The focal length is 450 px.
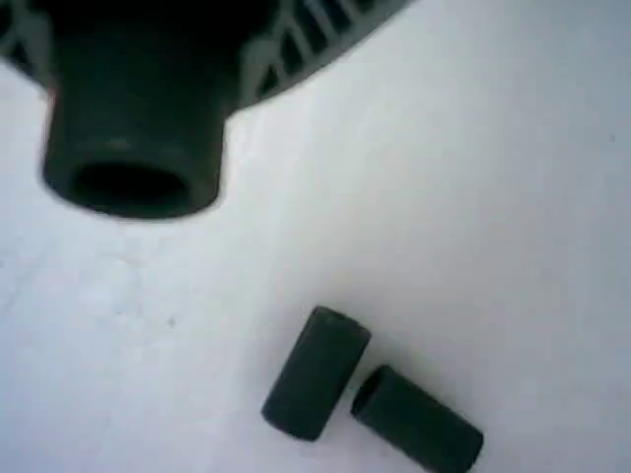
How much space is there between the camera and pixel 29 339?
26.6 cm

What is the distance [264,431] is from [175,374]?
0.206ft

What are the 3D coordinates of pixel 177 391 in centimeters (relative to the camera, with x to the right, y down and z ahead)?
(-7.8, 9.6, 26.6)

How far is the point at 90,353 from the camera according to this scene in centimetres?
26.7

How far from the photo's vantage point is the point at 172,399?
10.43 inches

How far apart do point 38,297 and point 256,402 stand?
5.77 inches

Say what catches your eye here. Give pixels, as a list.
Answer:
- sleeve (316, 374)

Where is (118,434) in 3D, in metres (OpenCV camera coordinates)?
(-0.110, 0.117, 0.258)

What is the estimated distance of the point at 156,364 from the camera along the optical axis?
26.9cm

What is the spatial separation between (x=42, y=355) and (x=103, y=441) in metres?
0.062

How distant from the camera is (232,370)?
271 mm

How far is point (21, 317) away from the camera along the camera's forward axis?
0.881 feet

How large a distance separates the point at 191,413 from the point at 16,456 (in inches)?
3.89

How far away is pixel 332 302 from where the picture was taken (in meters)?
0.285

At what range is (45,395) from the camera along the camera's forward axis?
10.22 inches
